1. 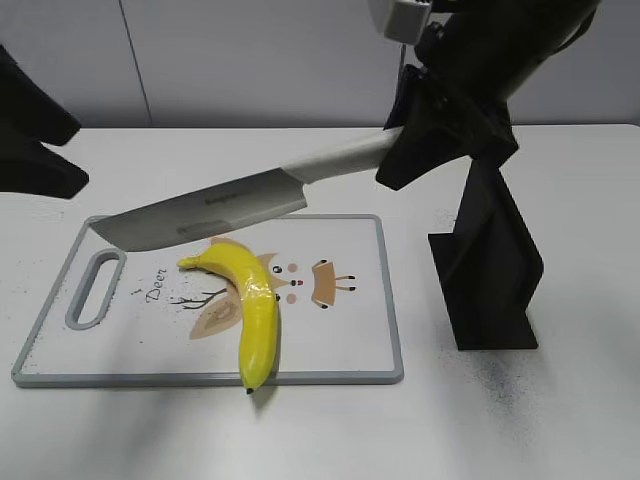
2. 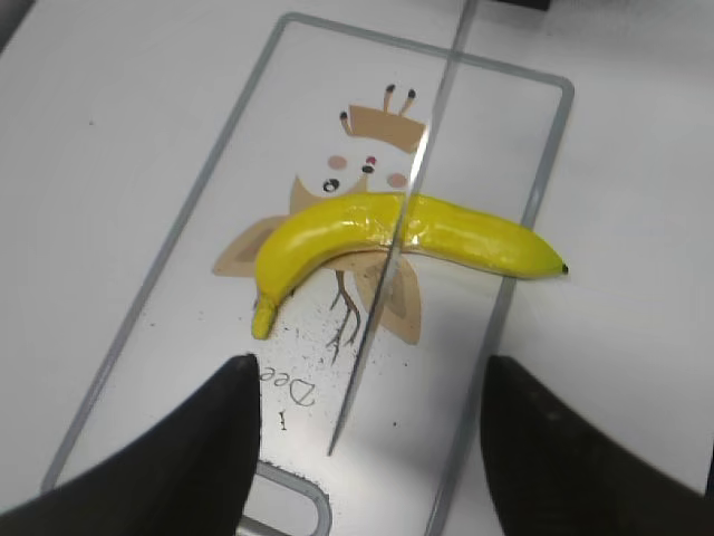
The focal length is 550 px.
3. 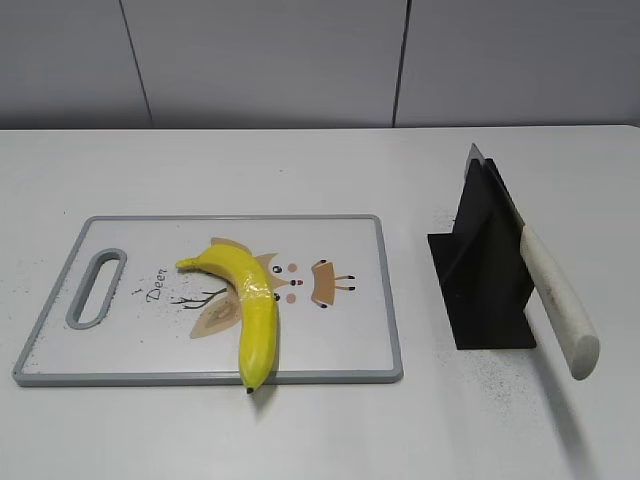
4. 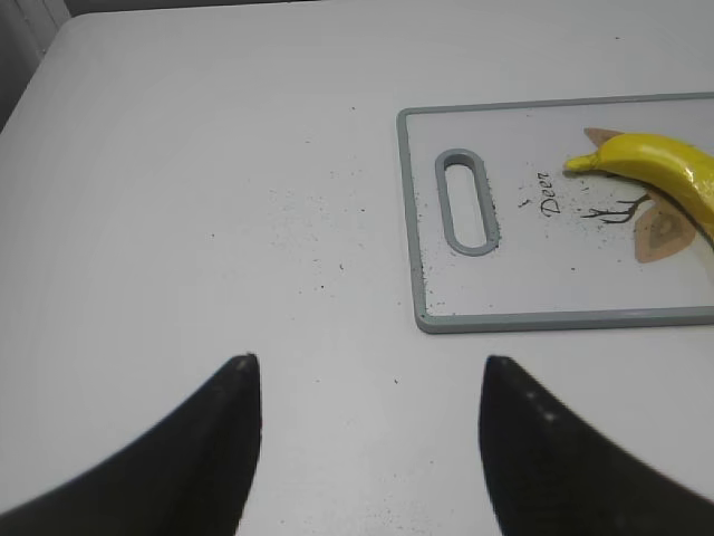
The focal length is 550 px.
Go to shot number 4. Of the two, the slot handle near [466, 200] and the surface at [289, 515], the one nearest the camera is the surface at [289, 515].
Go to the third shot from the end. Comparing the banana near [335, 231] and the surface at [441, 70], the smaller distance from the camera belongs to the banana near [335, 231].
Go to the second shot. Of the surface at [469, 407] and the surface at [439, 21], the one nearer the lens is the surface at [469, 407].
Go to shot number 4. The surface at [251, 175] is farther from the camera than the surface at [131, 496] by 387 mm.
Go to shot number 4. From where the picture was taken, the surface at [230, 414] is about 101 mm away.
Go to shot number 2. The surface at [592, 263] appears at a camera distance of 338 mm.
